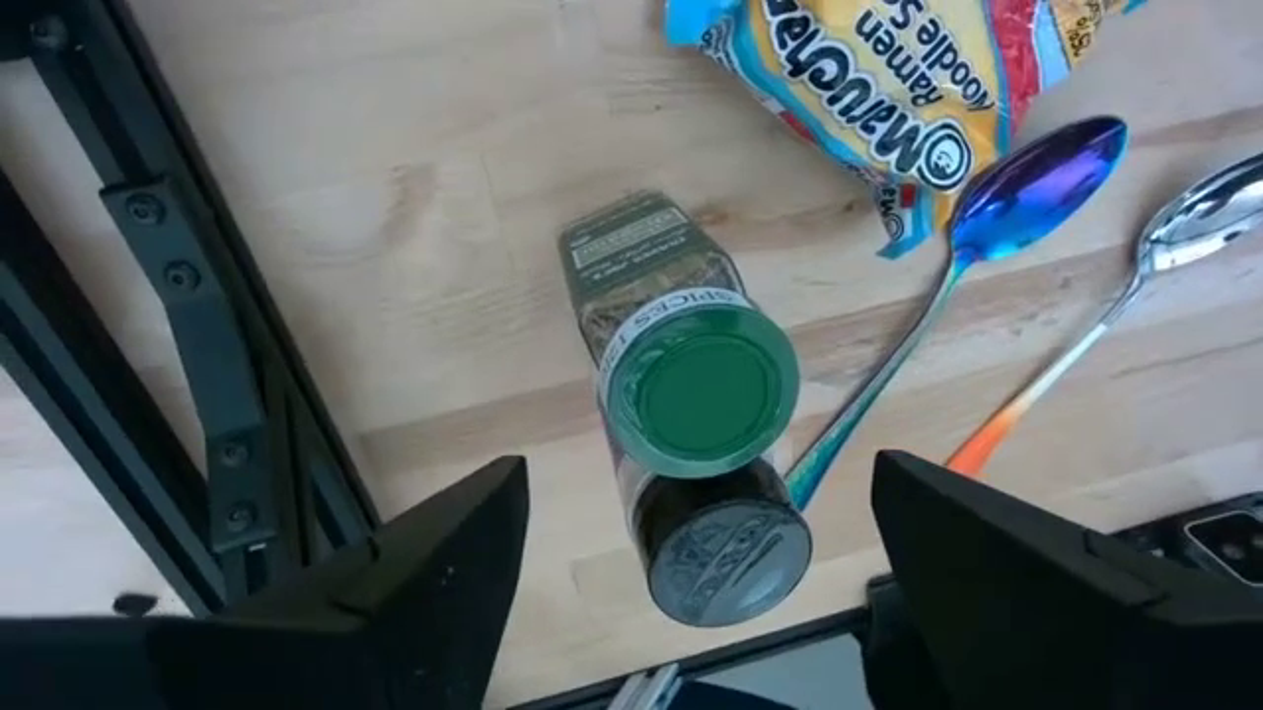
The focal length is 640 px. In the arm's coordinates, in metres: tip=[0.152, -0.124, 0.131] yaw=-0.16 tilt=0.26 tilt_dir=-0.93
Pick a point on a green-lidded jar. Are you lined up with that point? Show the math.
Green-lidded jar: pixel (691, 352)
Spot straight below the gripper: (655, 373)
Error right in the image ≈ 0.008 m
Error up in the image ≈ 0.004 m
Image right, in the arm's axes = (cos(yaw), sin(yaw)) = (cos(-0.16), sin(-0.16)) = (0.987, -0.159)
Image up, in the arm's axes = (-sin(yaw), cos(yaw)) = (0.159, 0.987)
Move = error right × image right + error up × image up = 0.008 × (0.987, -0.159) + 0.004 × (0.159, 0.987) = (0.009, 0.003) m
Target = tip + move = (0.152, -0.124) + (0.009, 0.003) = (0.161, -0.121) m
Distance to move = √(0.009² + 0.003²) = 0.009 m
Lined up (within 0.02 m)? 0.009 < 0.02, so yes
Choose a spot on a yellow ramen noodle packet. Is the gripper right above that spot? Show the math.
Yellow ramen noodle packet: pixel (900, 79)
Spot straight below the gripper: (655, 373)
Error right in the image ≈ 0.083 m
Error up in the image ≈ 0.050 m
Image right, in the arm's axes = (cos(yaw), sin(yaw)) = (cos(-0.16), sin(-0.16)) = (0.987, -0.159)
Image up, in the arm's axes = (-sin(yaw), cos(yaw)) = (0.159, 0.987)
Move = error right × image right + error up × image up = 0.083 × (0.987, -0.159) + 0.050 × (0.159, 0.987) = (0.090, 0.036) m
Target = tip + move = (0.152, -0.124) + (0.090, 0.036) = (0.242, -0.088) m
Distance to move = √(0.090² + 0.036²) = 0.097 m
Lined up (within 0.02 m)? 0.097 ≥ 0.02, so no
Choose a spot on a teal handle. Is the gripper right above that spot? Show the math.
Teal handle: pixel (804, 476)
Spot straight below the gripper: (655, 373)
Error right in the image ≈ 0.092 m
Error up in the image ≈ -0.123 m
Image right, in the arm's axes = (cos(yaw), sin(yaw)) = (cos(-0.16), sin(-0.16)) = (0.987, -0.159)
Image up, in the arm's axes = (-sin(yaw), cos(yaw)) = (0.159, 0.987)
Move = error right × image right + error up × image up = 0.092 × (0.987, -0.159) + (-0.123) × (0.159, 0.987) = (0.071, -0.136) m
Target = tip + move = (0.152, -0.124) + (0.071, -0.136) = (0.223, -0.260) m
Distance to move = √(0.071² + (-0.136)²) = 0.153 m
Lined up (within 0.02 m)? 0.153 ≥ 0.02, so no
